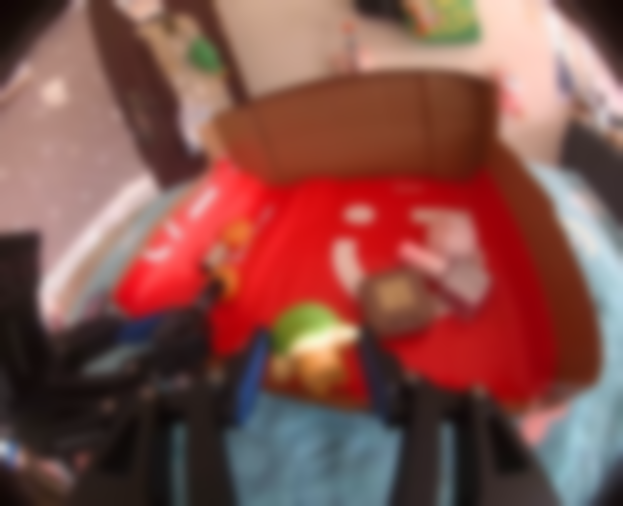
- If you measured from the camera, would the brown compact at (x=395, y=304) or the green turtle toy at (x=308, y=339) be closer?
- the green turtle toy
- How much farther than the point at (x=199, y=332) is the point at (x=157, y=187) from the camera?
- about 62 centimeters
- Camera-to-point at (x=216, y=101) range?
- about 91 centimeters
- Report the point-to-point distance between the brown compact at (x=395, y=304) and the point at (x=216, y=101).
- about 127 centimeters
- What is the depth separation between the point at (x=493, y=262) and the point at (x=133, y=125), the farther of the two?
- about 45 centimeters
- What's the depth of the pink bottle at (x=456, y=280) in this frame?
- about 14 centimeters
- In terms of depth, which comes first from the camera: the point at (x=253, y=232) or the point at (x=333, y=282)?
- the point at (x=333, y=282)
